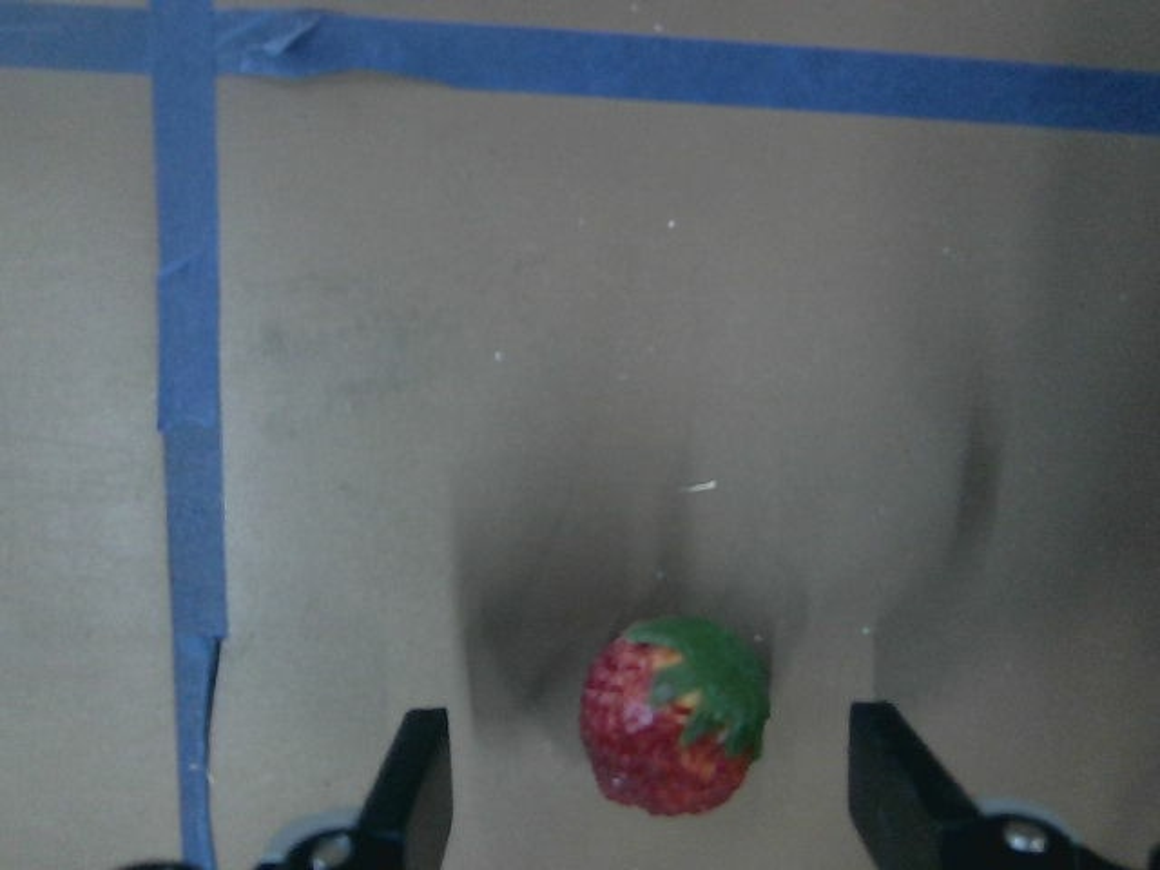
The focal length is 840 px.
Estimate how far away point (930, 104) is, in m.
0.14
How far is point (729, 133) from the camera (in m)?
0.14
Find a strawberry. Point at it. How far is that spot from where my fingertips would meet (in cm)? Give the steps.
Where the fingertips would meet: pixel (646, 740), depth ≈ 16.0 cm
Strawberry: pixel (675, 705), depth ≈ 13.5 cm
Forward = object depth − fingertip depth = 13.5 − 16.0 = -2.5 cm
Right of the fingertips ≈ 0.3 cm
Down from the fingertips ≈ -1.5 cm
Total distance = √(forward² + right² + down²) = √((-2.5)² + 0.3² + (-1.5)²) = 2.9 cm
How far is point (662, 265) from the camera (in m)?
0.14
